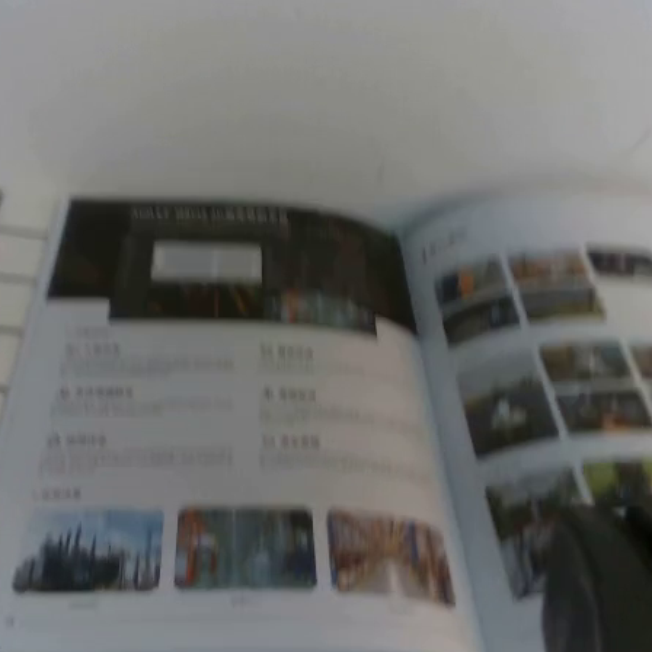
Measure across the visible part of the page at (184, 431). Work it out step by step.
True size ~ 20.4 cm
Edge pixels: (0, 427), (431, 438)
Size in the image = sqrt((431 - 0)**2 + (438 - 427)**2) = 431 px
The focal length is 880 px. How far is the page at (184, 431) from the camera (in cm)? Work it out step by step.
Distance from the camera = focal length * true size / size in the image = 880 * 20.4 / 431 = 41.7 cm
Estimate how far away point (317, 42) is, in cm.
45.7
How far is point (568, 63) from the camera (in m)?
0.476
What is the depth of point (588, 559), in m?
0.096
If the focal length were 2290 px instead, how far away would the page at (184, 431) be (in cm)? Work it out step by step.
Distance from the camera = focal length * true size / size in the image = 2290 * 20.4 / 431 = 108.4 cm
